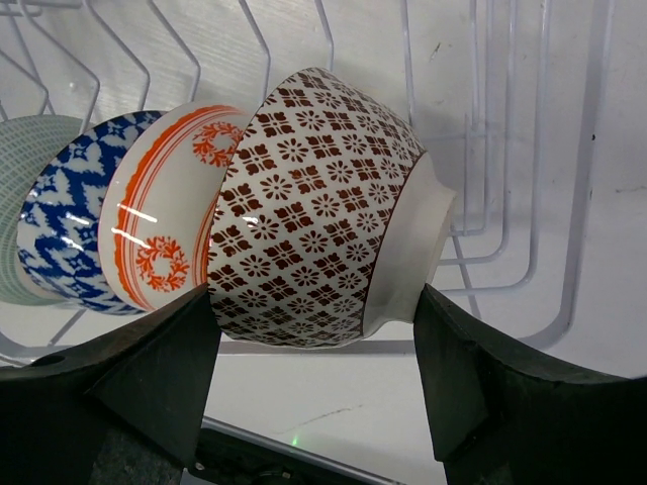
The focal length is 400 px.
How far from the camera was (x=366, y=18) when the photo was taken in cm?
22.7

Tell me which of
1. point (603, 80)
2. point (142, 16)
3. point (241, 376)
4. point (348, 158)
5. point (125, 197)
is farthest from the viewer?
point (241, 376)

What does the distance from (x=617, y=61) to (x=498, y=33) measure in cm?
6.7

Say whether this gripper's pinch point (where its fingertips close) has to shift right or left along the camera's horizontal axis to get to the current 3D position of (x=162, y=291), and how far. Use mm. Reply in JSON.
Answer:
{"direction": "left", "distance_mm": 66}

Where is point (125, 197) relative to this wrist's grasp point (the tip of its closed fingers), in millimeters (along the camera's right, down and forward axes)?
(-75, -35, 5)

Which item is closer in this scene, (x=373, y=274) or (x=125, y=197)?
(x=373, y=274)

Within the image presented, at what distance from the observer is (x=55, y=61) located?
264mm

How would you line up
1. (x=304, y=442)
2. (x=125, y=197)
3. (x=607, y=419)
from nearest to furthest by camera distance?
1. (x=607, y=419)
2. (x=125, y=197)
3. (x=304, y=442)

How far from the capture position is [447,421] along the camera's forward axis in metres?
0.101

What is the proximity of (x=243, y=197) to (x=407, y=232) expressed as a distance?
0.052 metres

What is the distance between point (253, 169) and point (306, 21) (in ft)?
0.523

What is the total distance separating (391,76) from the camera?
0.238 metres

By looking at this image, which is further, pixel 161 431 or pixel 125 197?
pixel 125 197

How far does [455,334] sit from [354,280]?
0.037 meters

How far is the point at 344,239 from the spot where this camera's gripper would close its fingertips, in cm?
3.8

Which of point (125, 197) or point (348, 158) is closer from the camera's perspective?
point (348, 158)

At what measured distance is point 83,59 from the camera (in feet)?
0.855

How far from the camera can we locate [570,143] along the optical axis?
0.783 ft

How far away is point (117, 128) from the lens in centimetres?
17.4

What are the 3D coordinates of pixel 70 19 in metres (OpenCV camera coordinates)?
(-0.167, -0.141, 0.251)

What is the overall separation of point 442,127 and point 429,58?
0.041 metres

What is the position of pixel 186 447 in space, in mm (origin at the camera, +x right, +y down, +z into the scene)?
(-41, 59, 112)

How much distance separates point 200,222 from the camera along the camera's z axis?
0.158 m

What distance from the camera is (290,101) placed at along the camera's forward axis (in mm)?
122

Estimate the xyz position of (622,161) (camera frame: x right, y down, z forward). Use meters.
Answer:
(0.177, -0.048, 0.239)

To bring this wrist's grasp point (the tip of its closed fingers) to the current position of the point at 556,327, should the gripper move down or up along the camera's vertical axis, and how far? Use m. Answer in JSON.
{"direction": "down", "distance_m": 0.019}

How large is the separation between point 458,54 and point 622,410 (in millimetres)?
227
